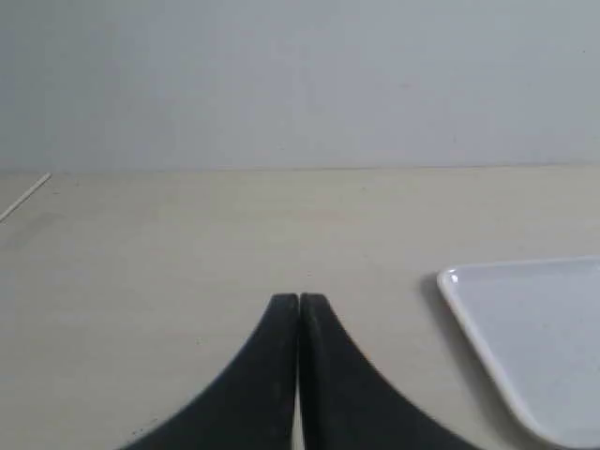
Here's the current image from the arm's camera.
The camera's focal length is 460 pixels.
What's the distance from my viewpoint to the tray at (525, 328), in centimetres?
About 39.0 centimetres.
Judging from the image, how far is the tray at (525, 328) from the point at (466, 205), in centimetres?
It's about 21.5 centimetres.
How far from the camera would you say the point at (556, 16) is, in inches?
The depth is 22.4 inches.
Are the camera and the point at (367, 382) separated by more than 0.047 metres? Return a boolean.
True
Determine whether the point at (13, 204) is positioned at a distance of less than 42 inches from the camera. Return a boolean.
True
